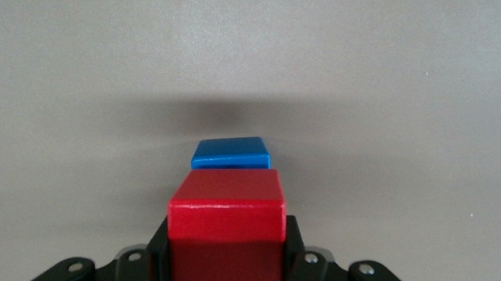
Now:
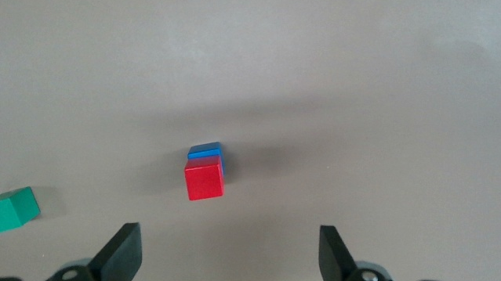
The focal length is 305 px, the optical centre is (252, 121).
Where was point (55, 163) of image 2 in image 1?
out of view
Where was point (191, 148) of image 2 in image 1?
[201, 144]
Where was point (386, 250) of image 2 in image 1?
out of view
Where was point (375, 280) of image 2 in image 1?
on the gripper
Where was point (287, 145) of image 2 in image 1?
[401, 162]
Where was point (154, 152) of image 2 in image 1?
[118, 142]
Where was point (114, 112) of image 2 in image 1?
[34, 40]
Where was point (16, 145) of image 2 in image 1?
out of view
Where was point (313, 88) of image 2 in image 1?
[475, 47]
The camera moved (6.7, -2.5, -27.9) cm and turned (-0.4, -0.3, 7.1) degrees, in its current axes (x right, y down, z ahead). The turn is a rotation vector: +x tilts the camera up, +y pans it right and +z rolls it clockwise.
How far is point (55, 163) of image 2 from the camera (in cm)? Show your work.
Same point in image 1: out of view, so can't triangulate
Estimated depth ≈ 49.7 cm
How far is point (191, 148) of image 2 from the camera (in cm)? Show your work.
Same point in image 1: (201, 144)
Lens distortion: small
With the camera's turn undone = (201, 144) rotated by (0.4, 0.3, -7.1) degrees = (206, 148)
Parallax in x = 206 - 191 = 15 px
Pixels from centre = 206 - 252 = -46 px
Depth = (focal length · move right - pixels from centre · move ahead) / parallax = (305 · 6.7 - (-46) · (-27.9)) / 15 = (2043.5 - 1283.4) / 15 = 760.1 / 15 = 50.7 cm
